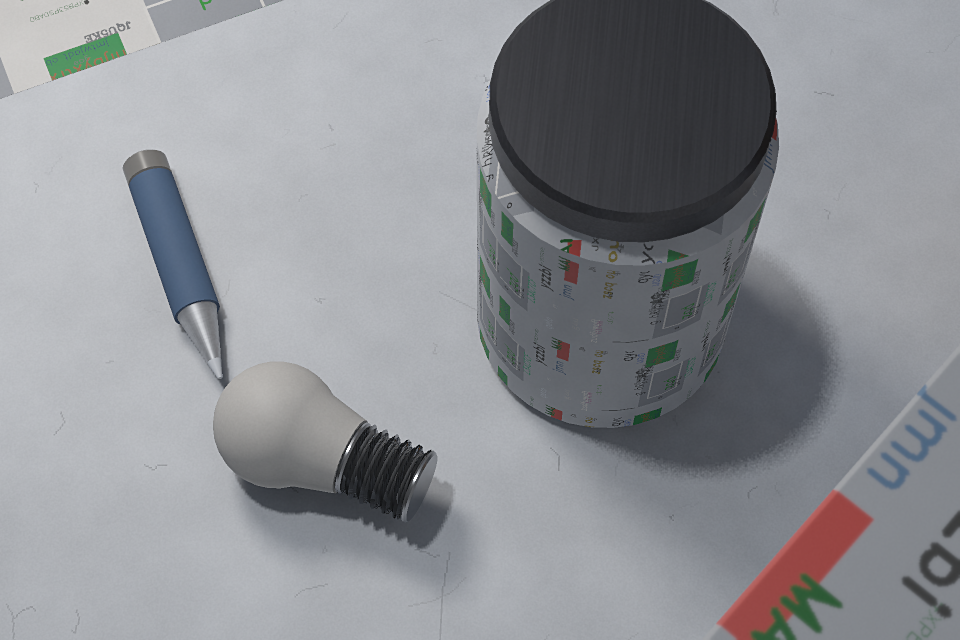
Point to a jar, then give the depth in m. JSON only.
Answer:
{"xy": [618, 202], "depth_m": 0.465}

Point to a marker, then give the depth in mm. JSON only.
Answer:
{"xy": [175, 251], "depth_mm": 603}

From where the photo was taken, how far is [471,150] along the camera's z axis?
0.641m

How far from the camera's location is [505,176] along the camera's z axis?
1.599ft

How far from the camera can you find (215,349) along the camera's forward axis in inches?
23.35

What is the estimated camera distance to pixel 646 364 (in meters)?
0.541

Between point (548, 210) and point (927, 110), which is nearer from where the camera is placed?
point (548, 210)

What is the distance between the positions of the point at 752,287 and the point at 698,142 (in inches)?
5.98

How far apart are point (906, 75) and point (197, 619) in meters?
0.332

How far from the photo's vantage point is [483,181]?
0.499m

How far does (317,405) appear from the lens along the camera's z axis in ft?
1.826

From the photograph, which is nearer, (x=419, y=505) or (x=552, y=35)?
(x=552, y=35)

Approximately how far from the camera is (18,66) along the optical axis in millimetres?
657

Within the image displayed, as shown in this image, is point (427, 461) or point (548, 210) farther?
point (427, 461)

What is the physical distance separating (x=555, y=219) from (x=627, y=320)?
0.050 metres

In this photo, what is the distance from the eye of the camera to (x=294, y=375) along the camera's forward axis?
0.559 metres

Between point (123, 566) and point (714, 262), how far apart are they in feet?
0.733

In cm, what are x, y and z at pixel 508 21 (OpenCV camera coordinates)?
(1.1, -11.6, 66.7)

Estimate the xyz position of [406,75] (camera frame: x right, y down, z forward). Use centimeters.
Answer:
(-2.8, -9.3, 65.6)
